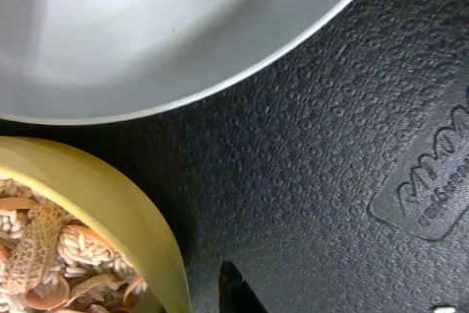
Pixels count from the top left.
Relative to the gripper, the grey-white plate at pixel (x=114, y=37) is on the left.
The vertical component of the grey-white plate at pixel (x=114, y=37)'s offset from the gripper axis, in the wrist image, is 65 mm up.
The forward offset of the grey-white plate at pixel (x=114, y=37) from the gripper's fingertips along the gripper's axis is 30 mm.
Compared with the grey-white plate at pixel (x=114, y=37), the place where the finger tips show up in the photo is lower.
